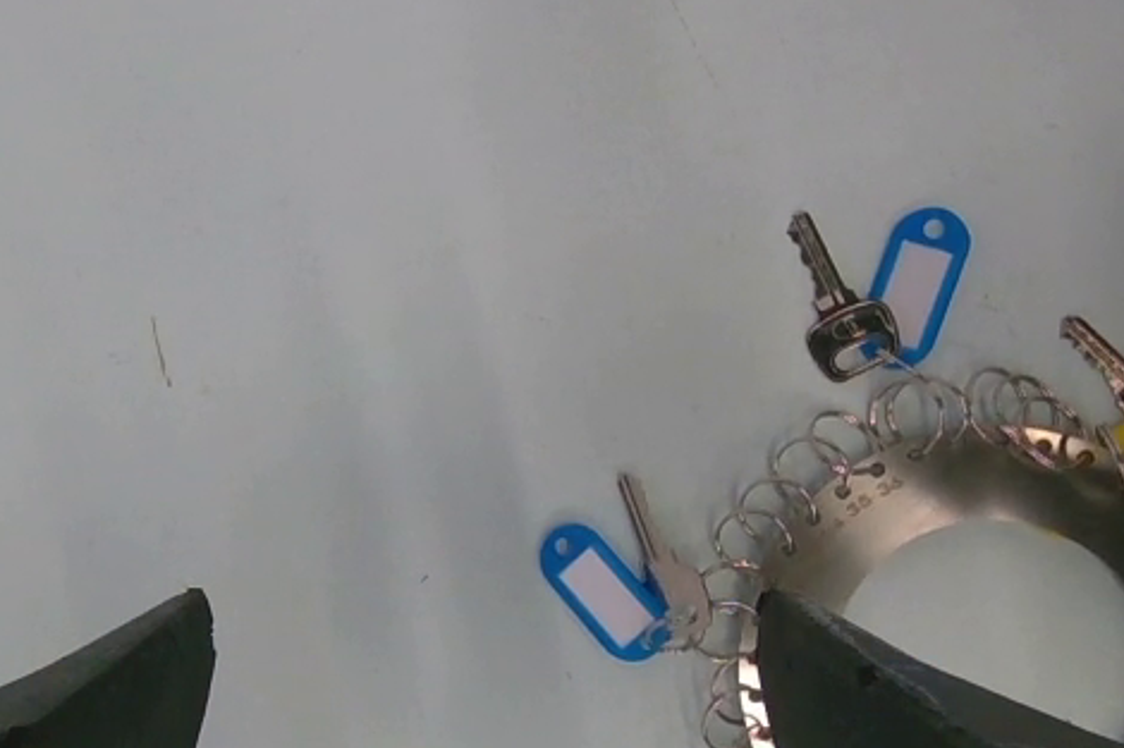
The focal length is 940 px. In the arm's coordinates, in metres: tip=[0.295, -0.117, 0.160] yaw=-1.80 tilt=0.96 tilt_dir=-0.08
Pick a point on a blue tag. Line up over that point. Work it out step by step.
Blue tag: pixel (618, 608)
Where the gripper would land: (584, 593)
Gap right in the image: about 0.010 m
Gap up in the image: about -0.004 m
Image right, in the arm's axes = (cos(yaw), sin(yaw)) = (cos(-1.80), sin(-1.80)) = (-0.227, -0.974)
Image up, in the arm's axes = (-sin(yaw), cos(yaw)) = (0.974, -0.227)
Move = gap right * image right + gap up * image up = 0.010 * (-0.227, -0.974) + (-0.004) * (0.974, -0.227) = (-0.006, -0.009) m
Target = tip + move = (0.295, -0.117) + (-0.006, -0.009) = (0.289, -0.126) m
Distance to move = sqrt((-0.006)^2 + (-0.009)^2) = 0.011 m
Lined up to begin with (within 0.02 m)? 0.011 < 0.02, so yes
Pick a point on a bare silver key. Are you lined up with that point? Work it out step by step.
Bare silver key: pixel (852, 323)
Where the gripper would land: (584, 593)
Gap right in the image: about 0.081 m
Gap up in the image: about 0.080 m
Image right, in the arm's axes = (cos(yaw), sin(yaw)) = (cos(-1.80), sin(-1.80)) = (-0.227, -0.974)
Image up, in the arm's axes = (-sin(yaw), cos(yaw)) = (0.974, -0.227)
Move = gap right * image right + gap up * image up = 0.081 * (-0.227, -0.974) + 0.080 * (0.974, -0.227) = (0.060, -0.097) m
Target = tip + move = (0.295, -0.117) + (0.060, -0.097) = (0.355, -0.214) m
Distance to move = sqrt(0.060^2 + (-0.097)^2) = 0.114 m
Lined up (within 0.02 m)? 0.114 >= 0.02, so no
